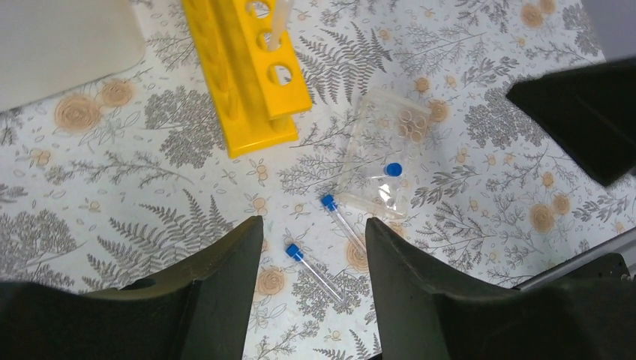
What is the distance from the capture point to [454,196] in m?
0.40

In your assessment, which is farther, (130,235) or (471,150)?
(471,150)

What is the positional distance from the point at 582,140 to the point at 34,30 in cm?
47.0

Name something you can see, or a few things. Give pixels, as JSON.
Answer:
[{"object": "flat clear tube holder", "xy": [383, 154]}]

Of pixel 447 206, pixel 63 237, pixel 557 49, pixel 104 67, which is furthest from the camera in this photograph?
pixel 557 49

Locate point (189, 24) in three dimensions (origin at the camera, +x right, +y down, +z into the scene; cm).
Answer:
(-14.3, -17.5, 35.2)

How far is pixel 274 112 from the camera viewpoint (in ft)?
0.88

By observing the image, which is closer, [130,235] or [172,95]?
[130,235]

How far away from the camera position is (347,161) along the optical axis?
376mm

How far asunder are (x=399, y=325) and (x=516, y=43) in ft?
1.70

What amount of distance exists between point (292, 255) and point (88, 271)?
19.1 cm

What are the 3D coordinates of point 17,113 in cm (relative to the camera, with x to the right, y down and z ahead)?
(-28.7, -6.7, 30.3)

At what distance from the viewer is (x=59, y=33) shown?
1.057 ft

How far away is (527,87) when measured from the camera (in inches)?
7.81

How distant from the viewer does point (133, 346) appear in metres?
0.05

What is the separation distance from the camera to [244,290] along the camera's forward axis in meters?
0.12

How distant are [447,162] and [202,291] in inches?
15.25

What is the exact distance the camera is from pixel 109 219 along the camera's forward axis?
30.8 centimetres
